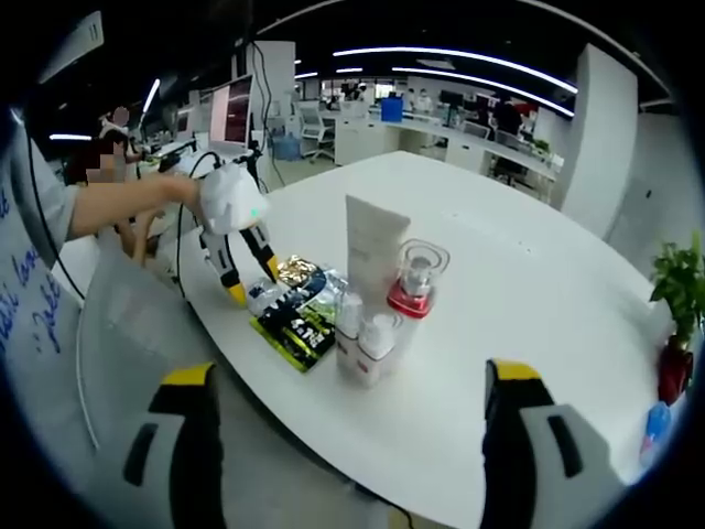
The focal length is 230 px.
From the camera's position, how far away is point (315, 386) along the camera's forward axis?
23.7cm

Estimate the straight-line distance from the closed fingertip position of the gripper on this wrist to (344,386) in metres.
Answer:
0.143

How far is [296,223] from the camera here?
0.508 m

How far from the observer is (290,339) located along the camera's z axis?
0.282 meters

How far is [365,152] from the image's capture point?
2.682m

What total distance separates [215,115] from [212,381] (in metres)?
0.899

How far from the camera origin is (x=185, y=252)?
419 mm

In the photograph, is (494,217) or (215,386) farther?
(494,217)

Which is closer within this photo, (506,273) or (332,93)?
(506,273)

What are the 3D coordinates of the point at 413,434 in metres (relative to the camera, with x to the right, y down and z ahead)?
(0.067, 0.184, 0.192)

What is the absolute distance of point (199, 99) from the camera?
2.735 metres

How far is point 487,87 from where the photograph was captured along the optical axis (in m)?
3.076

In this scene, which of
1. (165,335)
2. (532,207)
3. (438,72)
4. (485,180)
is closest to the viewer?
(165,335)

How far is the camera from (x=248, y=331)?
0.290 meters

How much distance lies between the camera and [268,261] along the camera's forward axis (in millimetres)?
337

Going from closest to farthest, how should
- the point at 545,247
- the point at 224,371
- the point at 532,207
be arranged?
the point at 224,371, the point at 545,247, the point at 532,207

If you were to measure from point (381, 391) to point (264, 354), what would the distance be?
15.1 cm

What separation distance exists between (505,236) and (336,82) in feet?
18.904

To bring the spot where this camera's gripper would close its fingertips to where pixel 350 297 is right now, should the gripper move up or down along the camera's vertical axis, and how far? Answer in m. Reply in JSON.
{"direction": "up", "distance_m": 0.027}

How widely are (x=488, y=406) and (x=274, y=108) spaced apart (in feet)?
14.376

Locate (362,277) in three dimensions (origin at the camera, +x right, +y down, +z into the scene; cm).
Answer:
(1.1, 1.3, 21.1)

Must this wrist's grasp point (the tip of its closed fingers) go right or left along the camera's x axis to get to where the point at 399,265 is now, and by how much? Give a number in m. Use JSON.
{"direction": "right", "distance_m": 0.027}

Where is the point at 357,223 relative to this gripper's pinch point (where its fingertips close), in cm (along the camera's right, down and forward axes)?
(-0.6, -8.8, 6.4)

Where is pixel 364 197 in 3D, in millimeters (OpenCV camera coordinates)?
(35, -178, 616)

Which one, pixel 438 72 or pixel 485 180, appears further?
pixel 438 72

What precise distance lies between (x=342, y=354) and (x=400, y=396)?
0.086 metres

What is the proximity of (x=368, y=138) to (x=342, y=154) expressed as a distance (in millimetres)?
496
